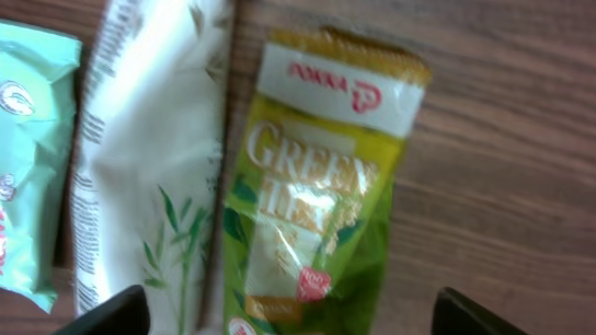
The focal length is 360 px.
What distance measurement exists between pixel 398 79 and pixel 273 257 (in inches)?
3.04

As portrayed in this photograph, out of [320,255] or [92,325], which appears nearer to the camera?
[92,325]

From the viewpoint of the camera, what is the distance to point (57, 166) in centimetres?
15.5

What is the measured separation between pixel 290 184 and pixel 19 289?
13.9 cm

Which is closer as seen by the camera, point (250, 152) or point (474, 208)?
point (250, 152)

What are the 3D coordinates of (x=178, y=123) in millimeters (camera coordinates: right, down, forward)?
(-43, -16, 127)

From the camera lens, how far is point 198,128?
0.136 meters

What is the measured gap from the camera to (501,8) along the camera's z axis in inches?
5.99

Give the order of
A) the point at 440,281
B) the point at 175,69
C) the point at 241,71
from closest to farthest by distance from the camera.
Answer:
the point at 175,69 < the point at 241,71 < the point at 440,281

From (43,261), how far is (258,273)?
10.5 cm

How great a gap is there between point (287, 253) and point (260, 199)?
24 millimetres

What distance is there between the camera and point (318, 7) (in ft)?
0.498

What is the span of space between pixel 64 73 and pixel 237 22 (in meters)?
0.074

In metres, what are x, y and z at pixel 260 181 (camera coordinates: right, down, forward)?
(-0.014, 0.005, 0.128)

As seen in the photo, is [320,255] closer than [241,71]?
Yes

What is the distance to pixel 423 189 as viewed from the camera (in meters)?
0.169

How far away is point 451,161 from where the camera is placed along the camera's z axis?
16.6cm

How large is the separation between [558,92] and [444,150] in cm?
5.4

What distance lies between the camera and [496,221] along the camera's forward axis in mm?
173

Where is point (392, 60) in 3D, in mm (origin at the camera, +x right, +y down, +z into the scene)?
(29, -33, 111)

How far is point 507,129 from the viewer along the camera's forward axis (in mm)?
163

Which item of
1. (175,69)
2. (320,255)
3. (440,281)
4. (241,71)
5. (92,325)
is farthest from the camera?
(440,281)

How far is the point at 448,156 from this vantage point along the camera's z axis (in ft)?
0.544
